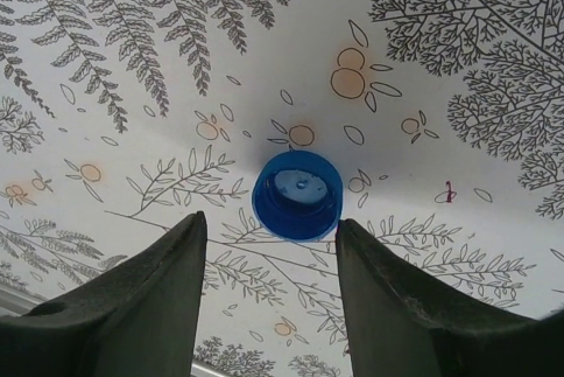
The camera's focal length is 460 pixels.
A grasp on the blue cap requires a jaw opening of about 0.031m.
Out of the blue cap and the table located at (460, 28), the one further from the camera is the blue cap.
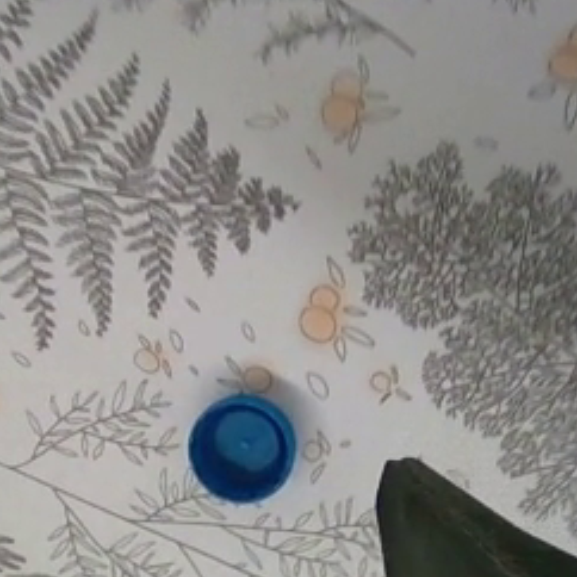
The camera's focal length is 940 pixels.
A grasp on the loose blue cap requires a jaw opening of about 0.031m.
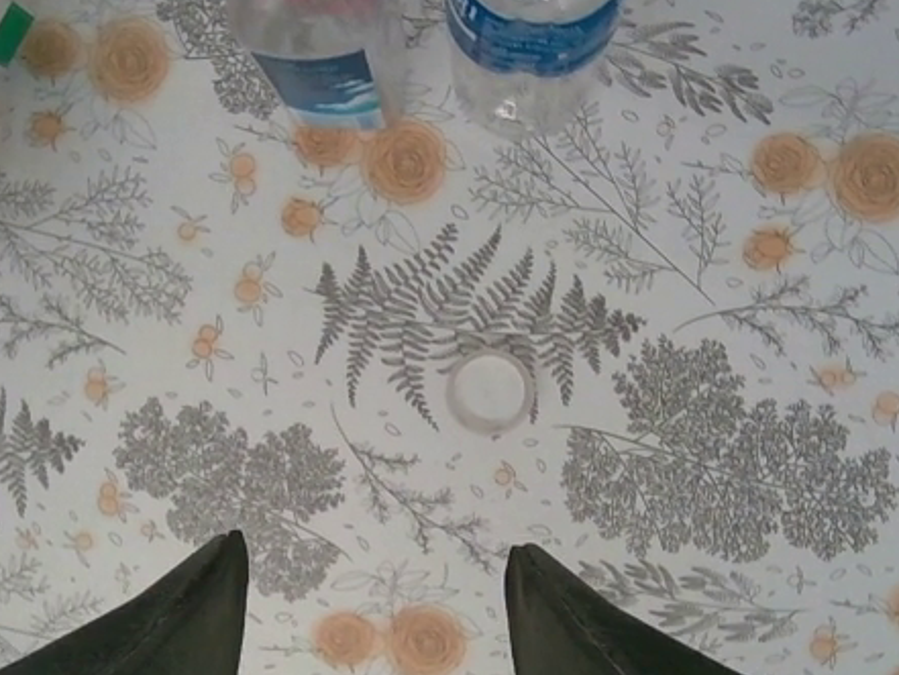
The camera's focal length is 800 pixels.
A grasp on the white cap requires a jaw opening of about 0.041m.
